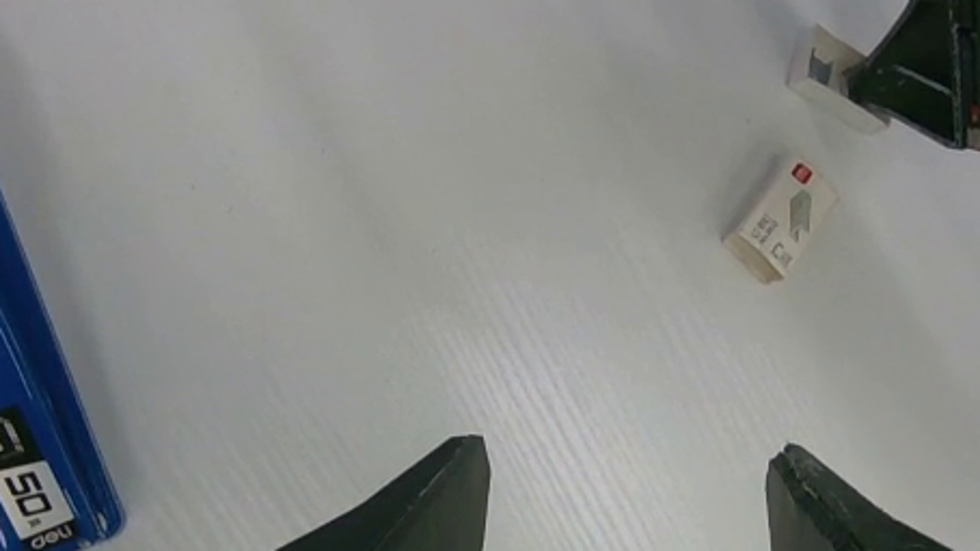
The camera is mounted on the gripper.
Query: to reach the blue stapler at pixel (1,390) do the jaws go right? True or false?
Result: False
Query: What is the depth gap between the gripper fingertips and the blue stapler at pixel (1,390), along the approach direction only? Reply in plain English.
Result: Only counting the approach direction, the blue stapler at pixel (1,390) is forward of the fingertip plane by 4.9 centimeters.
